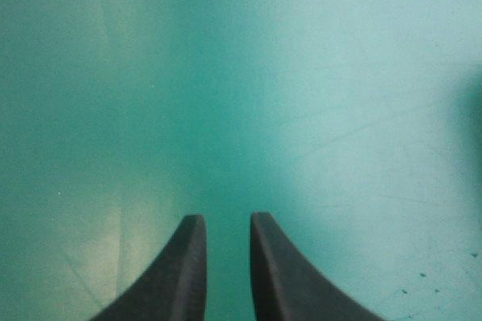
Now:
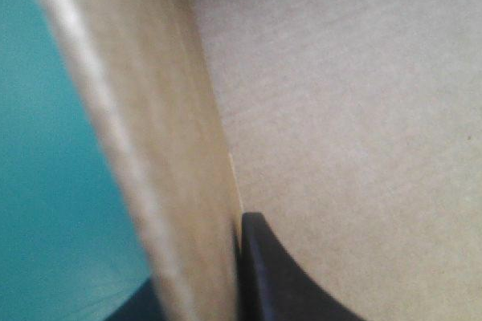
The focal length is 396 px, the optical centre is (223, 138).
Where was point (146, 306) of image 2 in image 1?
on the gripper
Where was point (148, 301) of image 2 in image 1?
on the gripper
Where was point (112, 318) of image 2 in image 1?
on the gripper
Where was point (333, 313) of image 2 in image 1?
on the gripper
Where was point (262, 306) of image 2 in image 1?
on the gripper
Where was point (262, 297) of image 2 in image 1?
on the gripper
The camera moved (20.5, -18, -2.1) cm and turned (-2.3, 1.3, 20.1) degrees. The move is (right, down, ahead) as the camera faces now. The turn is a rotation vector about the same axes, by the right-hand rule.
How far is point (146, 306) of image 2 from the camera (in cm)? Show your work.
In image 1: it moves with the camera, so can't triangulate
Estimated depth ≈ 7.2 cm
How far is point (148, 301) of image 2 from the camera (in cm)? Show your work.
In image 1: it moves with the camera, so can't triangulate
Estimated depth ≈ 7.4 cm
